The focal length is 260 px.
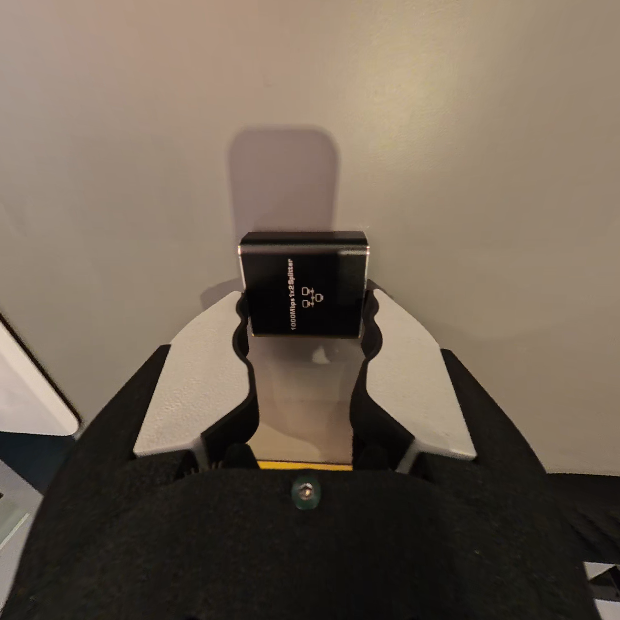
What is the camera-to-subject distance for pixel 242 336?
0.324 ft

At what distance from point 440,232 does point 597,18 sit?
0.076 meters

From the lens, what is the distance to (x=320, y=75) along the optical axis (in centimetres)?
9.7

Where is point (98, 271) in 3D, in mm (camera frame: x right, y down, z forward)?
(-122, -22, 150)

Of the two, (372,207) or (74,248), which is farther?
(74,248)

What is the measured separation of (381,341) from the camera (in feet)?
0.305

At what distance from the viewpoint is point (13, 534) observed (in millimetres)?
2026

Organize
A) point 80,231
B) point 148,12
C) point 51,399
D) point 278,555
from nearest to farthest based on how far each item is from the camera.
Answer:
1. point 278,555
2. point 148,12
3. point 80,231
4. point 51,399

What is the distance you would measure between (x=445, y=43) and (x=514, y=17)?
0.069 feet

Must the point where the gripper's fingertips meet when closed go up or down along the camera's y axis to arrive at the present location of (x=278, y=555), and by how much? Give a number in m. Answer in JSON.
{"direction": "down", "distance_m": 0.048}

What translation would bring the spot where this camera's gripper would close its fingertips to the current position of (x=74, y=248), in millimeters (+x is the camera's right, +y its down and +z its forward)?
(-129, -25, 0)

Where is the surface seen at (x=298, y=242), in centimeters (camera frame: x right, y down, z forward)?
(-0.5, -2.9, 11.3)

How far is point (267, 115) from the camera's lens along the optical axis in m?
0.105

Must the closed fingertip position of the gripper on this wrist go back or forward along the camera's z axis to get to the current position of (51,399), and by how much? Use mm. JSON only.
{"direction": "forward", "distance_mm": 70}

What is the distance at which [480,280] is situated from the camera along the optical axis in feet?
0.441

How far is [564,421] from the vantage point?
18.3 cm

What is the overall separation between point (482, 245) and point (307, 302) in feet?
0.291

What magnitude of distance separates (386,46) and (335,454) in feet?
0.852

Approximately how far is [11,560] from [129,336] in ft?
11.294

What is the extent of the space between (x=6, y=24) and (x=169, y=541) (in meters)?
0.179

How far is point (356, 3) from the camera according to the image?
87 millimetres

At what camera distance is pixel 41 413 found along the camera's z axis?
0.226m

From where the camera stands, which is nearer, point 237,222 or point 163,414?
point 163,414

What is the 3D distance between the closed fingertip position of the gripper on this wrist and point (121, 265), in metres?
0.107

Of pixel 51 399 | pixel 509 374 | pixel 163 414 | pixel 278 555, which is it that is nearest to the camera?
pixel 278 555

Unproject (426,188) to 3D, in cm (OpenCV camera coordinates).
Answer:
(5.1, -5.3, 11.5)

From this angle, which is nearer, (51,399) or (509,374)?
(509,374)
